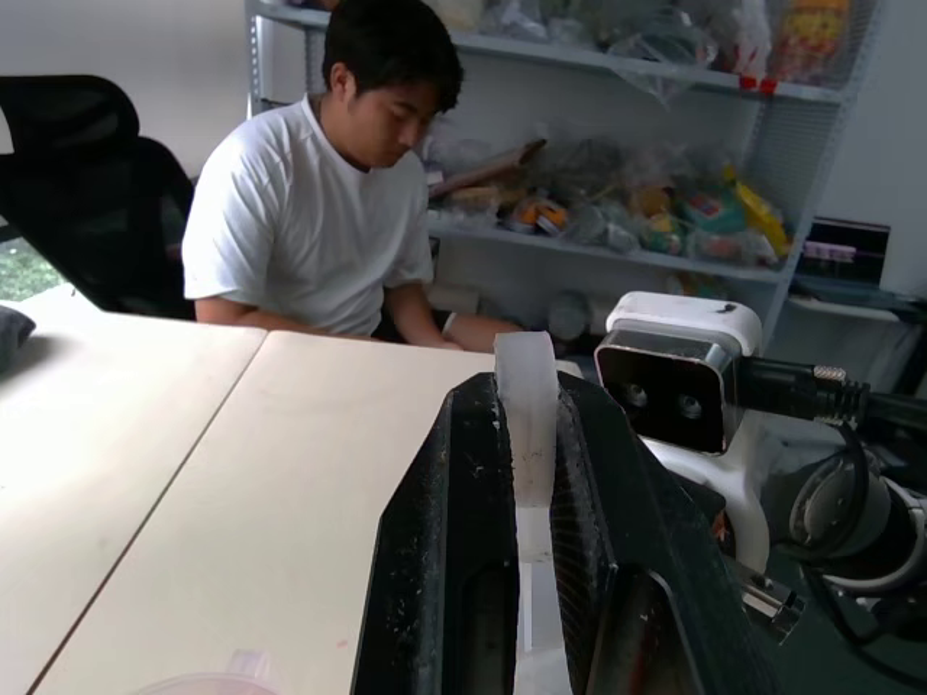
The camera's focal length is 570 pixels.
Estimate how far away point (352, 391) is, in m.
0.595
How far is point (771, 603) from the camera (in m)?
0.159
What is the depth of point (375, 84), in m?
0.833
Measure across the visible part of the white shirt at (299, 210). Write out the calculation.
Actual size ≈ 43.9 cm
Opposite edges: (198, 187), (427, 241)
Apparent size = √((427 − 198)² + (241 − 187)²) = 235 px
